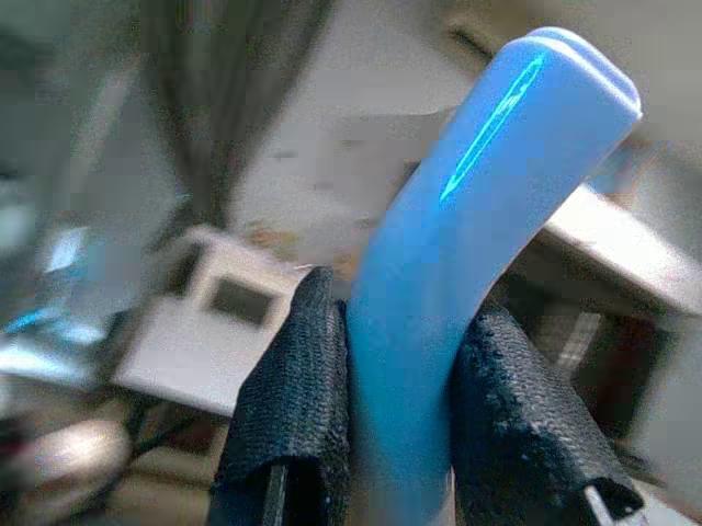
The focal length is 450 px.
Input: How far away from the viewer does the spot at (573, 84) sit (inches)? Reply in plain English.
Output: The distance from the camera to the spot at (573, 84) is 2.6 in.
Input: Is the camera closer to the spot at (201, 302) than to the spot at (454, 414)?
Output: No
Input: What distance is the spot at (395, 470) from the camera at (inches)? Reply in plain English.
Output: From where the picture was taken, the spot at (395, 470) is about 2.9 in away.
Input: What's the range from the camera to the spot at (396, 414) (inches)? Reply in plain English.
Output: The distance between the camera and the spot at (396, 414) comes out to 2.8 in.
Input: From this vantage point, how far off is the spot at (357, 434) (inches)? Reply in plain English.
Output: Along the camera's viewing axis, the spot at (357, 434) is 2.9 in out.
